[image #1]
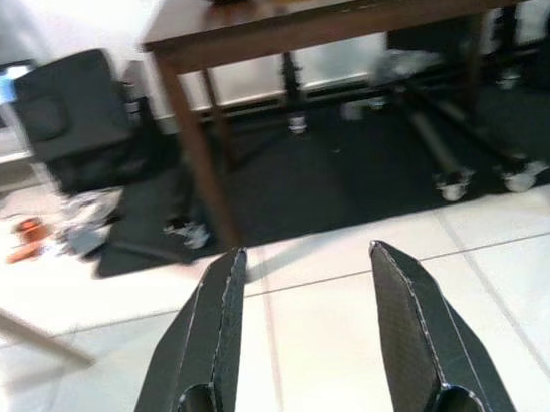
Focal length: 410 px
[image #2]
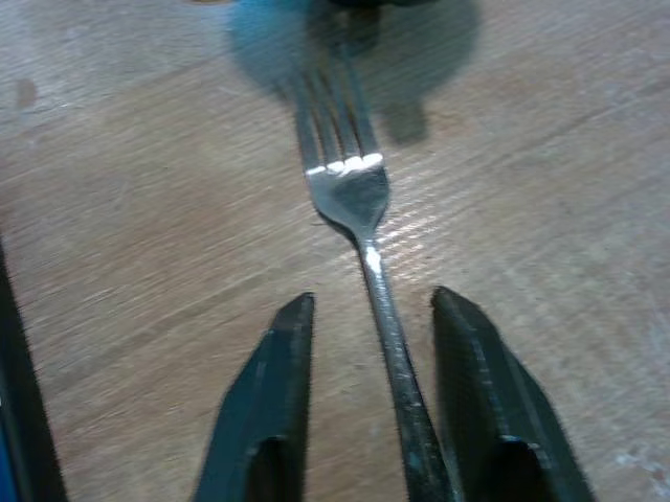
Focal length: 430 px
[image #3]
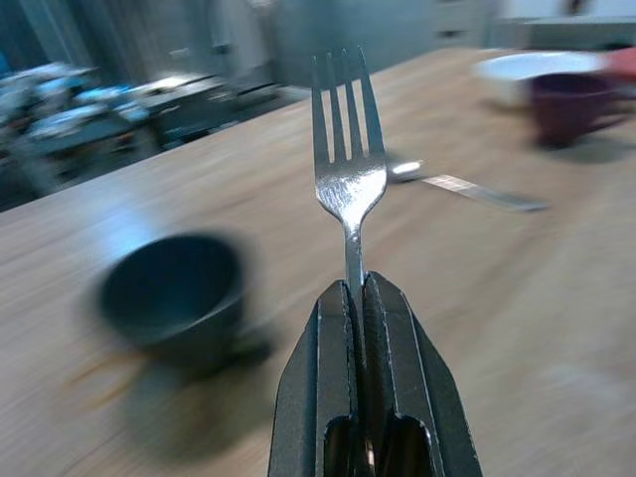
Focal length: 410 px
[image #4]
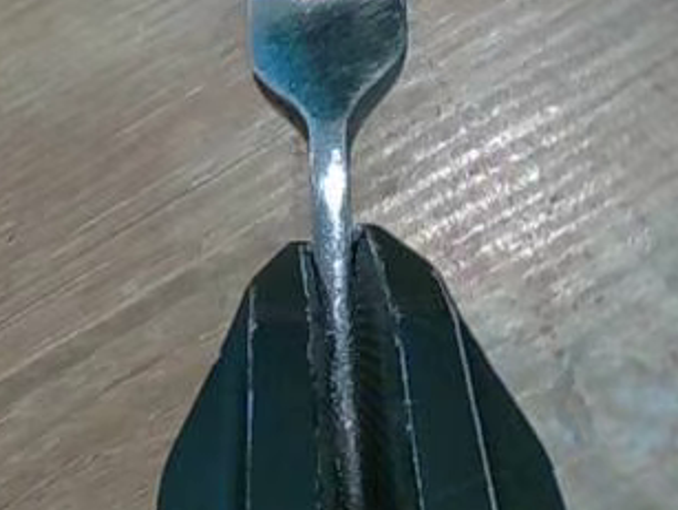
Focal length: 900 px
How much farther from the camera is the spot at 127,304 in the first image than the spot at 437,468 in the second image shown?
96.4 cm

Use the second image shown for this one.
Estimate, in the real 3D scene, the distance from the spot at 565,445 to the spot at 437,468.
roughly 3.2 cm

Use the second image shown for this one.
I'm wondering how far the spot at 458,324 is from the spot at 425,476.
roughly 3.4 cm

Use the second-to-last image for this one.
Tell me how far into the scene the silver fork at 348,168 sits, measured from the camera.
roughly 13.4 cm

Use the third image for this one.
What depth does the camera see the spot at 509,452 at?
roughly 18.3 cm

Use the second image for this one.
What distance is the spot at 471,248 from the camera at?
roughly 11.9 cm

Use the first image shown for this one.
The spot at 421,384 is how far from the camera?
roughly 7.4 cm

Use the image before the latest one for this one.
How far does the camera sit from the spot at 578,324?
roughly 23.7 cm

